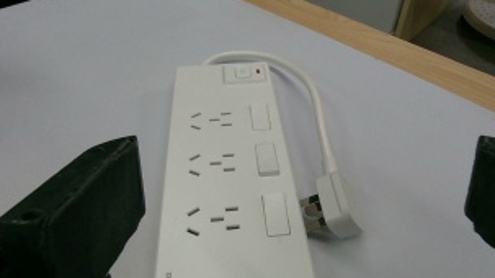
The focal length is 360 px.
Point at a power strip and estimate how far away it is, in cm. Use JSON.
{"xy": [232, 269], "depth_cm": 19.1}
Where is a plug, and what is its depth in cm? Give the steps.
Position in the image: (327, 206)
Edges: (319, 177), (335, 233)
Apparent size = √((335 - 319)² + (233 - 177)²) = 58 px
Actual size ≈ 3.6 cm
Distance from the camera = focal length · actual size / apparent size = 360 · 3.6 / 58 = 22.3 cm
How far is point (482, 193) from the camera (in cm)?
8.7
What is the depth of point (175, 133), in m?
0.264
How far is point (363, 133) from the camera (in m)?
0.304
